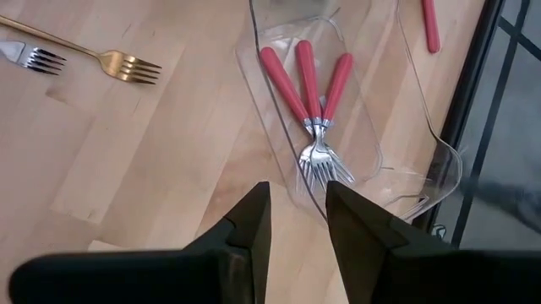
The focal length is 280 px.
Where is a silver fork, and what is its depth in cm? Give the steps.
Position in the image: (29, 56)
Edges: (26, 68), (34, 46)
Size in the image = sqrt((34 - 26)^2 + (68 - 46)^2) = 23 px
Physical size ≈ 2.1 cm
Depth = focal length * physical size / size in the image = 280 * 2.1 / 23 = 25.6 cm
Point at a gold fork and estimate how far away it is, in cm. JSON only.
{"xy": [122, 66], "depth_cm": 27.8}
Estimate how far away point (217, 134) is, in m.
0.313
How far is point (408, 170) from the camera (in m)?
0.400
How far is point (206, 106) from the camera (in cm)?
30.9
